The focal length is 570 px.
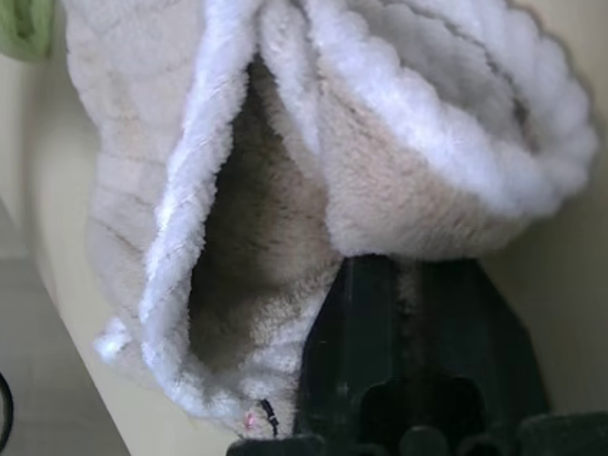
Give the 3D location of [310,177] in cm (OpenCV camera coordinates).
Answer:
(0.1, -1.0, 11.0)

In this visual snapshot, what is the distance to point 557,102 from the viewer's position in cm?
8.3

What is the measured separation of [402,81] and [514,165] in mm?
21

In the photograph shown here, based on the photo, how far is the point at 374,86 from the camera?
3.46 inches

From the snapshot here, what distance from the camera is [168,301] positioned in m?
0.101

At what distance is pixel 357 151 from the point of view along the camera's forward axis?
0.092 metres

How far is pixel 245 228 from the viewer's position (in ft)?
0.392

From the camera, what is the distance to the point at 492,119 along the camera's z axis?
8.7 centimetres

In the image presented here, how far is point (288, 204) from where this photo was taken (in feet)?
0.376

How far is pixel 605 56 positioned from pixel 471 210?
0.031 metres

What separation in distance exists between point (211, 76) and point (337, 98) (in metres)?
0.021

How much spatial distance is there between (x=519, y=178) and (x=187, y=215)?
0.179 ft

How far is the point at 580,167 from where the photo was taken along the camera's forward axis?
8.2cm

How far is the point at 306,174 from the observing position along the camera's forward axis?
0.363ft

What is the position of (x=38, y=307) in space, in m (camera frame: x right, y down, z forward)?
(-0.281, 0.084, 0.619)

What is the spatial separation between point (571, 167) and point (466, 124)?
0.056ft

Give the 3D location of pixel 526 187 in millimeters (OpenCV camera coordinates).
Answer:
(33, -6, 82)
